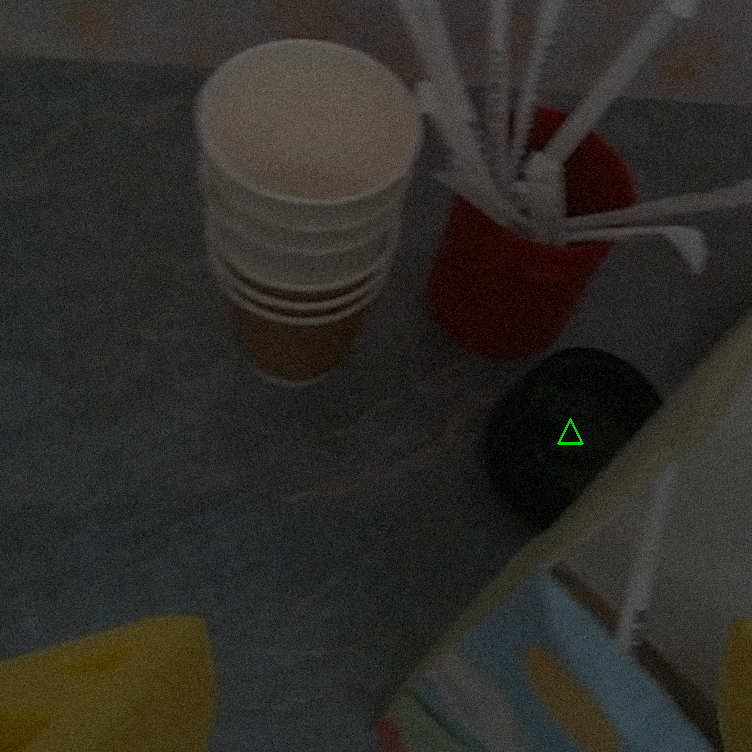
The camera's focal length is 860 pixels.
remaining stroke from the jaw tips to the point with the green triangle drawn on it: 12.5 inches
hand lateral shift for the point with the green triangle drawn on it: Right by 2.2 inches
